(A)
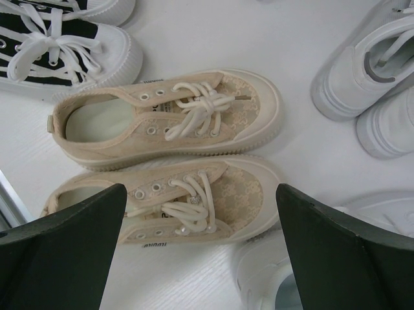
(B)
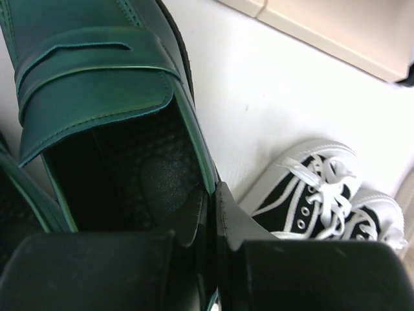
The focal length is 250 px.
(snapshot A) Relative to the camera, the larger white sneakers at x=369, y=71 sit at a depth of 24.3 centimeters.
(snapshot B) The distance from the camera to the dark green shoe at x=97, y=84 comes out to 11.6 centimeters.
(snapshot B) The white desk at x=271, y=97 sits 31.5 centimeters from the camera.
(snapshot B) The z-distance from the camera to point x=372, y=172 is 36.4 centimeters.
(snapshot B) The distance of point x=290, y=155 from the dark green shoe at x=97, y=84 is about 23.3 centimeters.
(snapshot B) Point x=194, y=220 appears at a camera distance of 8.8 centimeters.
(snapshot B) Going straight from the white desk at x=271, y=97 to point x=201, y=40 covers 10.9 centimeters.
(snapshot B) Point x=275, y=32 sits 31.8 centimeters from the camera.
